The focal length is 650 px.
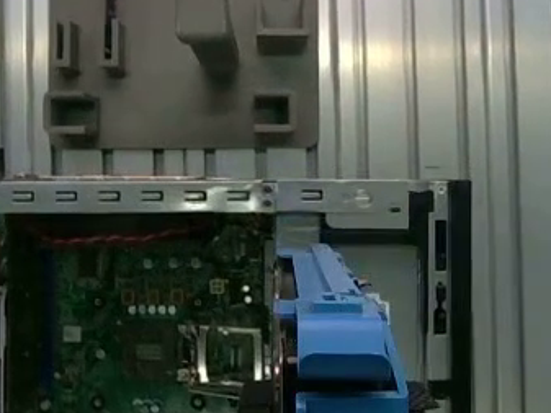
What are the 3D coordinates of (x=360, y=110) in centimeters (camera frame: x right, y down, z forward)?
(6.7, -7.7, 51.0)

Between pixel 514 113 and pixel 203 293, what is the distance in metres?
0.281

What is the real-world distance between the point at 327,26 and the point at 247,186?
0.222 metres

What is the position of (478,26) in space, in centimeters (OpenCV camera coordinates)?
(16.1, -14.3, 50.5)

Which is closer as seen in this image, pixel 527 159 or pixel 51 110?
pixel 51 110

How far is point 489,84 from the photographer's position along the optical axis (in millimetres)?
507

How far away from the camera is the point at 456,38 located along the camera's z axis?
50.8 centimetres

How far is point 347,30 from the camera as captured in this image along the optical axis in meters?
0.504

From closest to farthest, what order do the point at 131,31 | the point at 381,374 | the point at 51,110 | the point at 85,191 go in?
the point at 381,374, the point at 85,191, the point at 51,110, the point at 131,31

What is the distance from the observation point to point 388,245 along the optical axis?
35.1 centimetres

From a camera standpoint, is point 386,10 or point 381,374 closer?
point 381,374

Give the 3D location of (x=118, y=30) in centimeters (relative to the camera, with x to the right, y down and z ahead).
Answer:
(-11.6, -13.1, 47.6)

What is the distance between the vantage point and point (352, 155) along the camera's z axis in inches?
20.00

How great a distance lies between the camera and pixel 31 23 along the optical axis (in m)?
0.504

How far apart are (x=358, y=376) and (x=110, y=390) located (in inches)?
16.02

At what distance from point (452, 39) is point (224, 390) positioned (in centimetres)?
32.2

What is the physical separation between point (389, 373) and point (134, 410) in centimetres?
40.7

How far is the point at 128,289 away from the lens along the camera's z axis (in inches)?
19.13

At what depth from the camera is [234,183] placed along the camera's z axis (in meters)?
0.334

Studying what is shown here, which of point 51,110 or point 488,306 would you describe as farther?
point 488,306

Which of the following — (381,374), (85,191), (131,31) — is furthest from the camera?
(131,31)

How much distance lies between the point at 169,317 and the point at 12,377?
114 millimetres

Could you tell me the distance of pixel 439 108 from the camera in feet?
1.663
